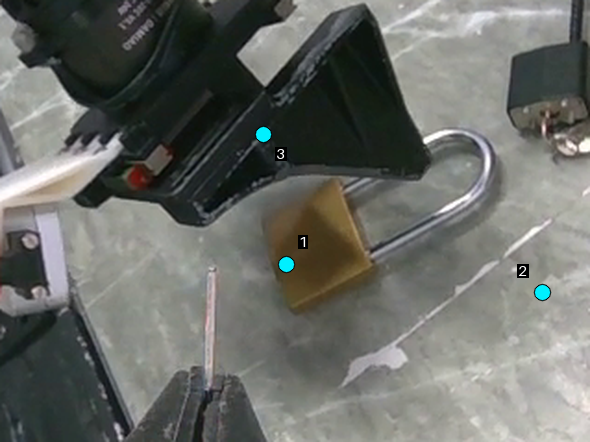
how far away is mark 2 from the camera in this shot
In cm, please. Close to 34.0 cm.
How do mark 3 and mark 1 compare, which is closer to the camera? The nearer one is mark 3.
